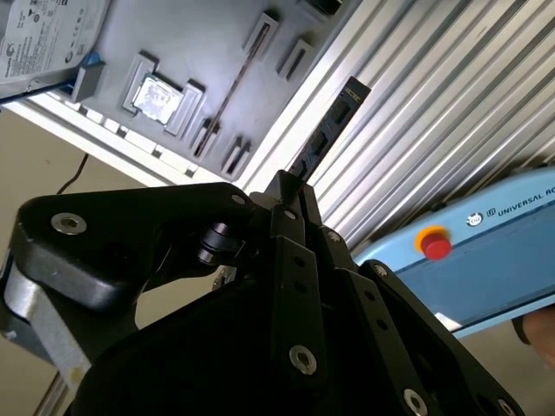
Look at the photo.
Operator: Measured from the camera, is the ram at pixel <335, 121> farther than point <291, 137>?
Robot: No.
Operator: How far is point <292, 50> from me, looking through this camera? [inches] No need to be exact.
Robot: 12 in.
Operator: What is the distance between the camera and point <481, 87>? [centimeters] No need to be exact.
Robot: 34 cm.
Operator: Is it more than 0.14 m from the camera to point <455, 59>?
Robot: Yes.
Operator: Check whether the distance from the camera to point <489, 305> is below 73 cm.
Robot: Yes.
